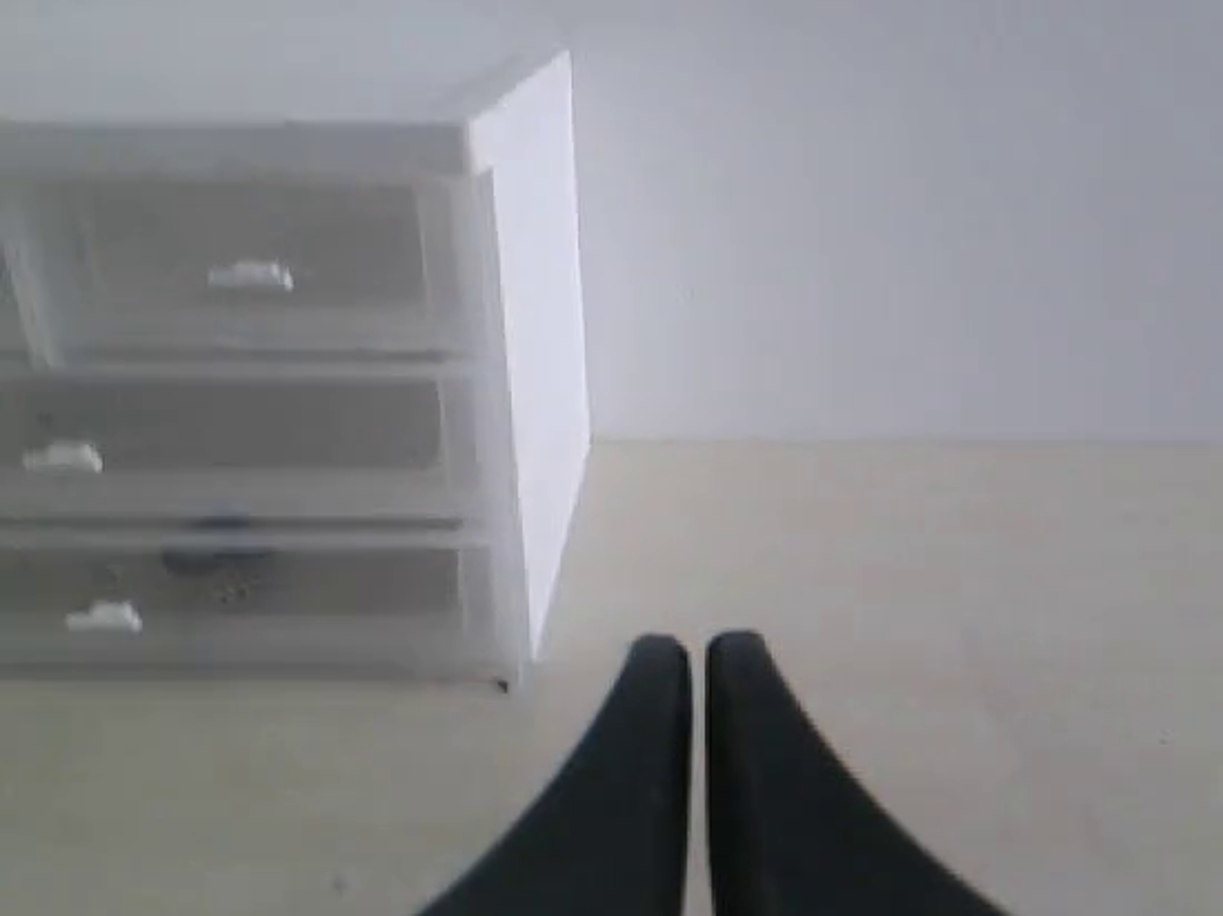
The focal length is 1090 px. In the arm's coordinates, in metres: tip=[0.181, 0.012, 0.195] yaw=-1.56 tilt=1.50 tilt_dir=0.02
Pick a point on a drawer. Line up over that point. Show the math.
Drawer: pixel (92, 445)
Where the gripper would land: below the image
Gap right in the image ≈ -0.249 m
Gap up in the image ≈ 0.311 m
Image right, in the arm's axes = (cos(yaw), sin(yaw)) = (cos(-1.56), sin(-1.56)) = (0.011, -1.000)
Image up, in the arm's axes = (-sin(yaw), cos(yaw)) = (1.000, 0.011)
Move = gap right * image right + gap up * image up = -0.249 * (0.011, -1.000) + 0.311 * (1.000, 0.011) = (0.308, 0.252) m
Target = tip + move = (0.181, 0.012) + (0.308, 0.252) = (0.489, 0.264) m
Length of the move = sqrt(0.308^2 + 0.252^2) = 0.398 m
Lined up already (within 0.02 m)? 0.398 >= 0.02, so no
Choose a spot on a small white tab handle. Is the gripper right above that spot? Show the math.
Small white tab handle: pixel (105, 616)
Where the gripper would land: below the image
Gap right in the image ≈ -0.255 m
Gap up in the image ≈ 0.298 m
Image right, in the arm's axes = (cos(yaw), sin(yaw)) = (cos(-1.56), sin(-1.56)) = (0.011, -1.000)
Image up, in the arm's axes = (-sin(yaw), cos(yaw)) = (1.000, 0.011)
Move = gap right * image right + gap up * image up = -0.255 * (0.011, -1.000) + 0.298 * (1.000, 0.011) = (0.295, 0.258) m
Target = tip + move = (0.181, 0.012) + (0.295, 0.258) = (0.476, 0.270) m
Length of the move = sqrt(0.295^2 + 0.258^2) = 0.392 m
Lined up (within 0.02 m)? 0.392 >= 0.02, so no
